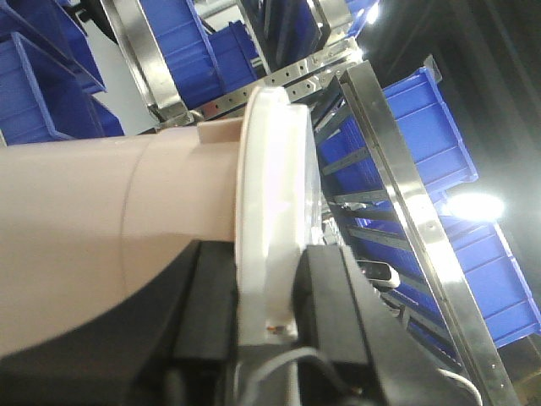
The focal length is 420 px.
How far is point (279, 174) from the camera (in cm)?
10.8
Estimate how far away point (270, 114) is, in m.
0.12
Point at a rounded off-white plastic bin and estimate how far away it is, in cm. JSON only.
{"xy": [98, 213], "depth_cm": 13.1}
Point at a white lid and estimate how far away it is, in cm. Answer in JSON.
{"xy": [279, 189], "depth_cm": 10.6}
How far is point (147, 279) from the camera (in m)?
0.12
